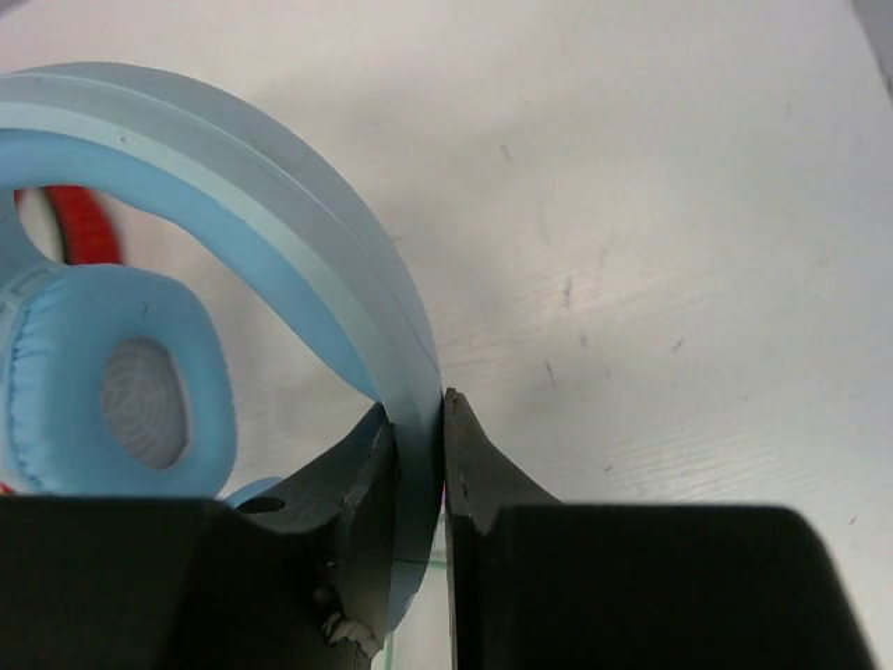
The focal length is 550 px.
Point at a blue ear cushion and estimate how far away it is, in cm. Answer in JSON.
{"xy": [45, 401], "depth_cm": 16.1}
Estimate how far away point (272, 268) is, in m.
0.11
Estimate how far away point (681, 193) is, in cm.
25.9
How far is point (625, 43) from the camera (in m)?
0.26
